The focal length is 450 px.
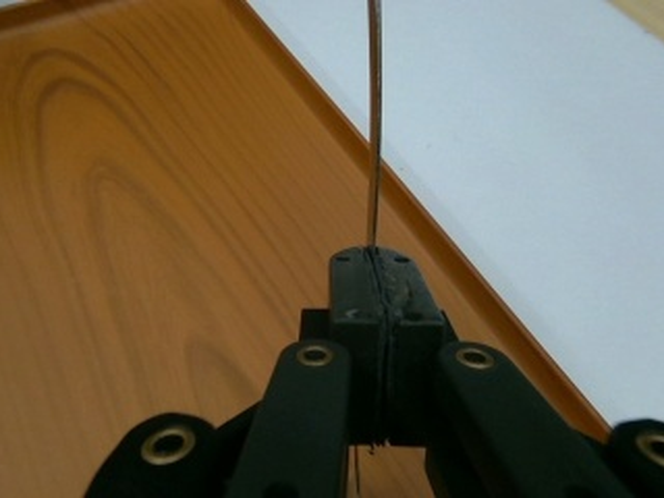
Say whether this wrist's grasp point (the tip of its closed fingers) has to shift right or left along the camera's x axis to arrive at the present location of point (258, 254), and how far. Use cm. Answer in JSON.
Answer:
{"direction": "left", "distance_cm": 4.0}

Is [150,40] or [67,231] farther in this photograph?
[150,40]

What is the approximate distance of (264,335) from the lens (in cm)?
18.7

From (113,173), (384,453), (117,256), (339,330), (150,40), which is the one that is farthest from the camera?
(150,40)

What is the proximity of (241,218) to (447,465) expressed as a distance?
162 millimetres

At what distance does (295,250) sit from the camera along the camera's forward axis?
207 millimetres

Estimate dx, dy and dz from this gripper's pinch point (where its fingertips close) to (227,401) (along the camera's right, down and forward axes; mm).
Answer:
(-47, 53, 61)

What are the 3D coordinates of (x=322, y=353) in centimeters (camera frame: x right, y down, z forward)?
(-0.2, 1.7, 7.2)

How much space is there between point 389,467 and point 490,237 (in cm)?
11.7

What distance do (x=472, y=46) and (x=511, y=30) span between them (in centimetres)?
3.5

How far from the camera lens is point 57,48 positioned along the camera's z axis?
0.841 ft

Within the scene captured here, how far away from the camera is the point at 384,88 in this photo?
264mm

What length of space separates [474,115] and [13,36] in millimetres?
272

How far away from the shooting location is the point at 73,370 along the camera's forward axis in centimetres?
17.4

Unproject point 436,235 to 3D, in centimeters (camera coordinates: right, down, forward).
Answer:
(4.8, -0.6, 20.8)

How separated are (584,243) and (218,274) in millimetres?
177

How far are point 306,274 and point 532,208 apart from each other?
12.2 centimetres

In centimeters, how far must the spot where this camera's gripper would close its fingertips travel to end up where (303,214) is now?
10.8

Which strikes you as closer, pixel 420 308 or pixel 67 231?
pixel 420 308

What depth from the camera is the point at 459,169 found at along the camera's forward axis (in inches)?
9.46

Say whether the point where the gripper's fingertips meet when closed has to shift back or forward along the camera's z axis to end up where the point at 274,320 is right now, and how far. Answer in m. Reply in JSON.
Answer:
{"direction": "forward", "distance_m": 0.078}

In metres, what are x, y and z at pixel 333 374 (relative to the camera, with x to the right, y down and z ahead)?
(0.000, 0.018, 0.066)

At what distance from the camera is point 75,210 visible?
20.8 cm

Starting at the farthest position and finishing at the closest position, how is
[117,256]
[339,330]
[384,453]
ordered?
[117,256], [384,453], [339,330]

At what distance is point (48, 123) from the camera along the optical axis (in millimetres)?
231

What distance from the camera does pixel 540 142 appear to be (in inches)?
10.01

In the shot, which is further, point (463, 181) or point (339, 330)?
point (463, 181)
